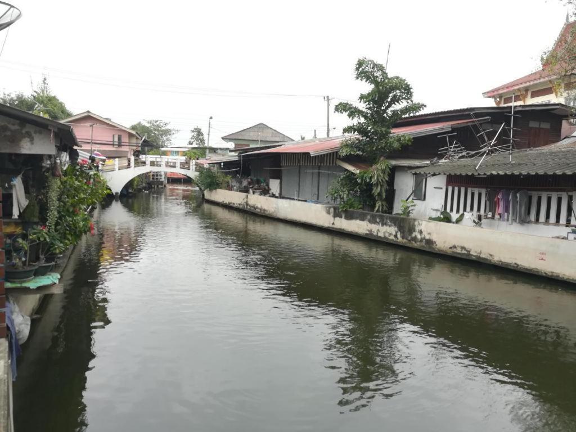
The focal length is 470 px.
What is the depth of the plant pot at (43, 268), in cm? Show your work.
Edges: (34, 275), (54, 263)
Physical size ≈ 35.6 cm
Size in the image = √((54 − 34)² + (275 − 263)²) = 23 px
Depth = focal length × physical size / size in the image = 470 × 35.6 / 23 = 727.5 cm
